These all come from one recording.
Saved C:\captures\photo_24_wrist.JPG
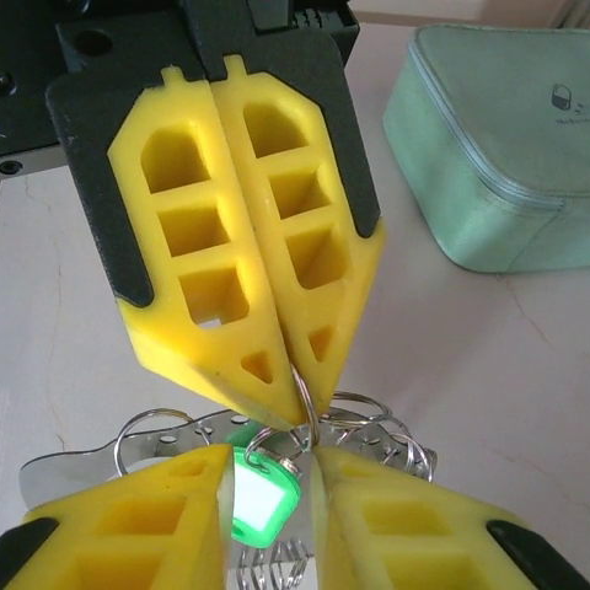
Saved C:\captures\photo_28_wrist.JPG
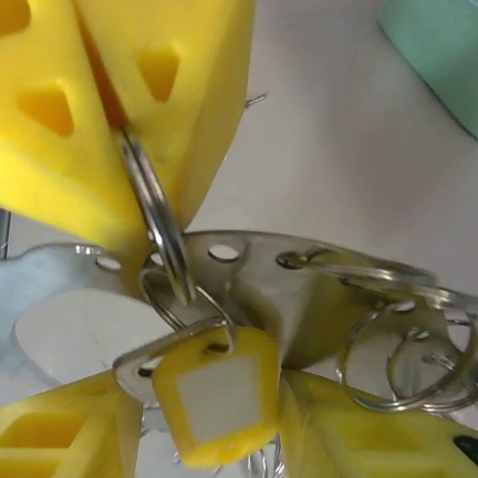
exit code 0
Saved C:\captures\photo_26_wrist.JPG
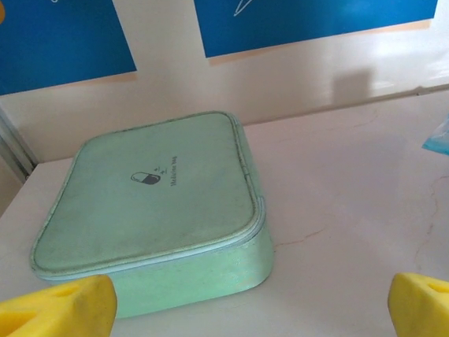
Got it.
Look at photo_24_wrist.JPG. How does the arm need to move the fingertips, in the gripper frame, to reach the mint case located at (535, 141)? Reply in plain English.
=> 0.202 m right, 0.011 m up and 0.317 m forward to reach the mint case located at (535, 141).
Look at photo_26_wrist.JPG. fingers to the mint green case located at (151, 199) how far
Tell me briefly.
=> About 0.257 m from the mint green case located at (151, 199).
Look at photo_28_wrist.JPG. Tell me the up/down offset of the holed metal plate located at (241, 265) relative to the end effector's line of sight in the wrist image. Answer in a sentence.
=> Shift 0.035 m up to line up.
